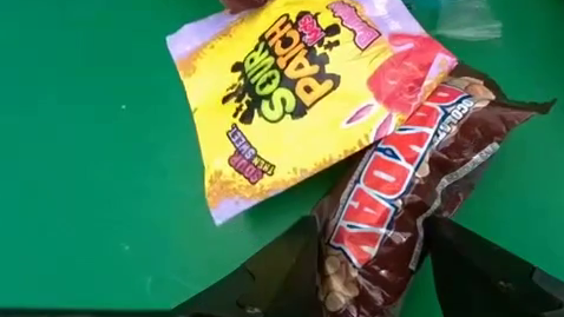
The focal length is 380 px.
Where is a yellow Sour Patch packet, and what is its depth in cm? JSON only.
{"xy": [309, 71], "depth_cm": 10.4}
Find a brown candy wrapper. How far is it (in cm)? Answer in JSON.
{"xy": [413, 177], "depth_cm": 9.2}
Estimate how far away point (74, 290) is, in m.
0.126
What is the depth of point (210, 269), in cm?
12.3
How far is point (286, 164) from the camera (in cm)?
10.0
